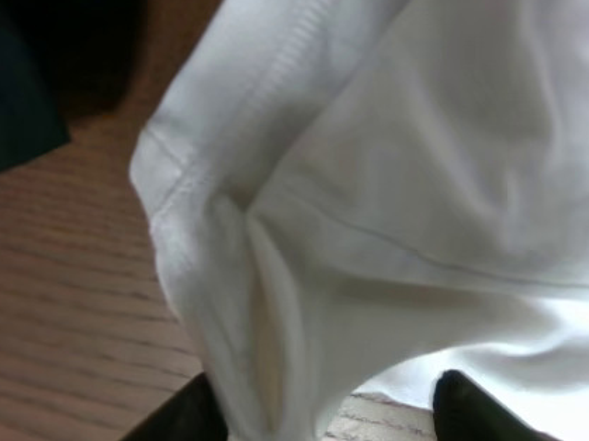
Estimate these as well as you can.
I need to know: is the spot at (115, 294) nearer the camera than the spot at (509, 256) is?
No
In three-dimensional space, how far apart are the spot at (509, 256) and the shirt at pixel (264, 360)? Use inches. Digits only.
3
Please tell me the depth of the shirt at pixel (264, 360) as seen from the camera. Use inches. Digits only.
4
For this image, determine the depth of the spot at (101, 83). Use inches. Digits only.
5
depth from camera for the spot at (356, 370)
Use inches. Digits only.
5
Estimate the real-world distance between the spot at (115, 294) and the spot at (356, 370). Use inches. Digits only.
3
